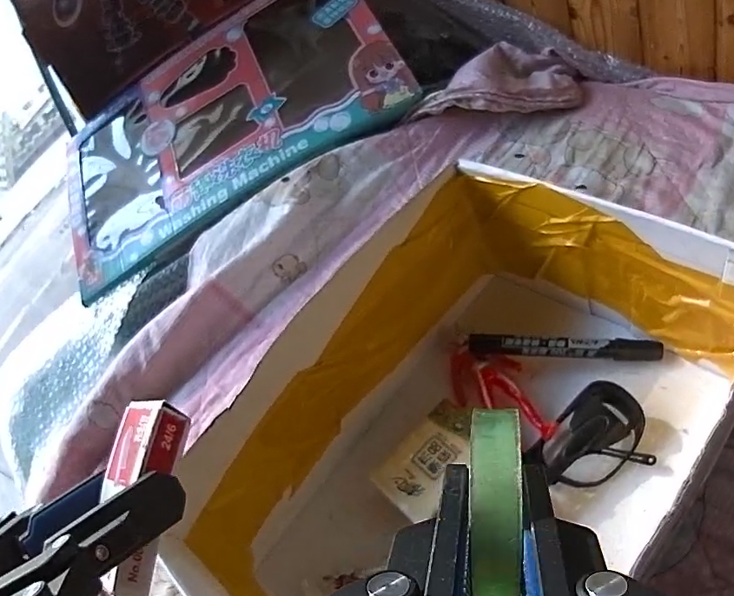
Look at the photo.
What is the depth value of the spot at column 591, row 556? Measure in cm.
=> 7.8 centimeters
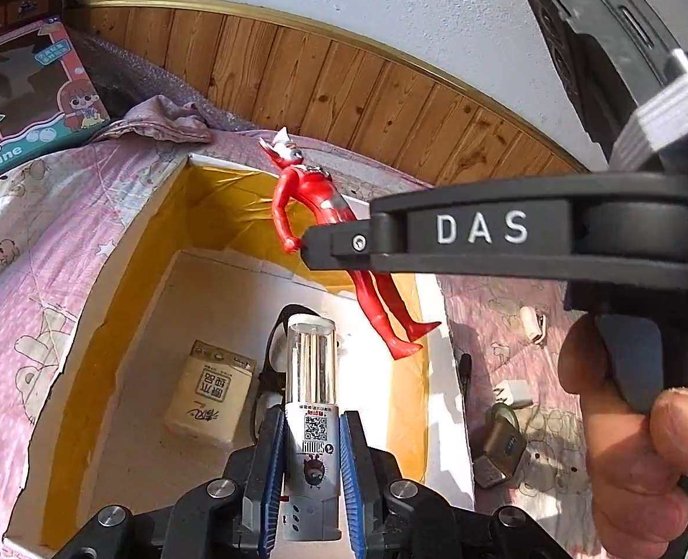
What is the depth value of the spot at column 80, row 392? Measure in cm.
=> 15.8 centimeters
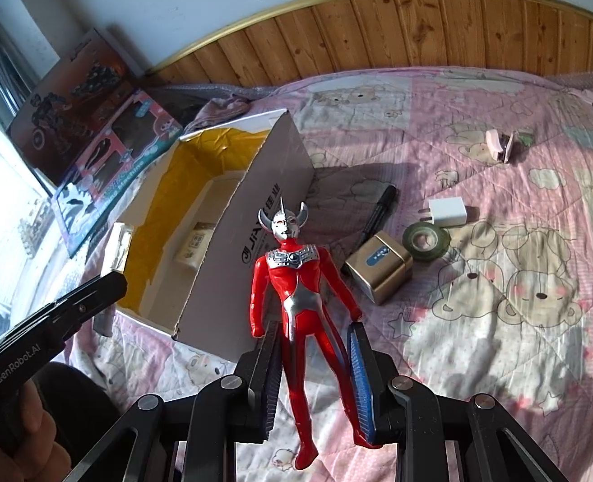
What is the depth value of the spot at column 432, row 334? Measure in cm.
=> 23.6 centimeters
